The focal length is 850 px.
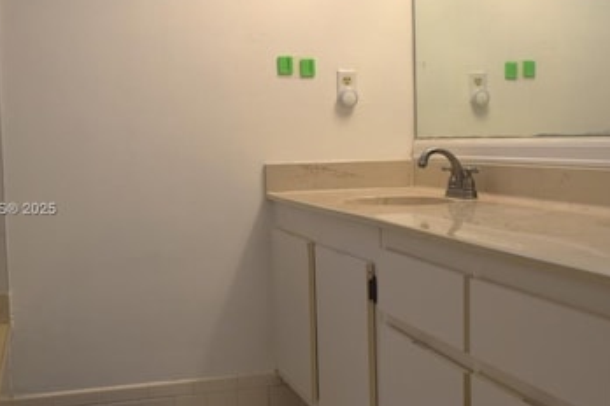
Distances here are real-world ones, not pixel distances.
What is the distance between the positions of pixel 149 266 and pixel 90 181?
1.16 ft

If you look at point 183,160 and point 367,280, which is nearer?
point 367,280

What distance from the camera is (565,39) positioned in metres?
2.62

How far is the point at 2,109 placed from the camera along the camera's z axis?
2.87 metres

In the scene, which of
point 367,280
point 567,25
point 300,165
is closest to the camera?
point 367,280

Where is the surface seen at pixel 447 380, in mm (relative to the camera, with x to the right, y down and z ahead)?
(279, 348, 1647)

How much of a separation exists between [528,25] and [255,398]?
5.34ft

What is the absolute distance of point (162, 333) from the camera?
3.05 metres

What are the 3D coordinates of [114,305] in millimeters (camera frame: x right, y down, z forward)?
(-646, 352, 3007)

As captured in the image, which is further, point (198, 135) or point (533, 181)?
point (198, 135)

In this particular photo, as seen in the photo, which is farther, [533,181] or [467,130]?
[467,130]

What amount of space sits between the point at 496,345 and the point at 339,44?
6.23 ft

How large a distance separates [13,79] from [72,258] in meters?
0.61

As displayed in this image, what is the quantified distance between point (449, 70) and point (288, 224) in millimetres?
831

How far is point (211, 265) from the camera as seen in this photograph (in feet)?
10.1

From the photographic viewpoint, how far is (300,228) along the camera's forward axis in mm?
2744

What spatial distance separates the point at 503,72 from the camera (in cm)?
288

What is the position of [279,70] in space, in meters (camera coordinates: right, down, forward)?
(-0.09, -0.47, 3.09)

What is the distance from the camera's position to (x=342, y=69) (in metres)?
3.14

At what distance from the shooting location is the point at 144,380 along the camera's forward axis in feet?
10.0

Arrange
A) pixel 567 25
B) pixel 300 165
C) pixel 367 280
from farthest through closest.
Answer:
pixel 300 165, pixel 567 25, pixel 367 280

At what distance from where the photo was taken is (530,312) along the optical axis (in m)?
1.32

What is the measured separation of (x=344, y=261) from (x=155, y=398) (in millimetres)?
1115
